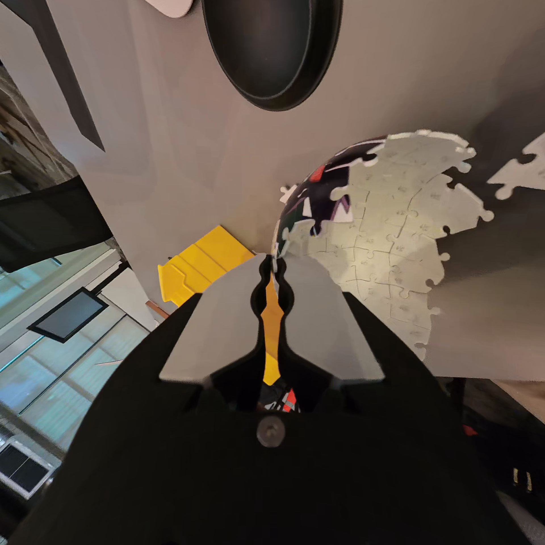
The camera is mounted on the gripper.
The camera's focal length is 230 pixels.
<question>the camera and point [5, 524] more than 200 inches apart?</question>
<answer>No</answer>
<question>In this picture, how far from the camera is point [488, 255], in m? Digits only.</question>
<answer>0.158</answer>
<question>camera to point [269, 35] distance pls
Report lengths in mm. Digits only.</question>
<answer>127</answer>
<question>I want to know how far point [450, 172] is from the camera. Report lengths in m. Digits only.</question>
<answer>0.132</answer>
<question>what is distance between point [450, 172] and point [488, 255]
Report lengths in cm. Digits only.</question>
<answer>7.0</answer>
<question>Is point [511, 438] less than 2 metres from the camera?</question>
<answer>Yes</answer>
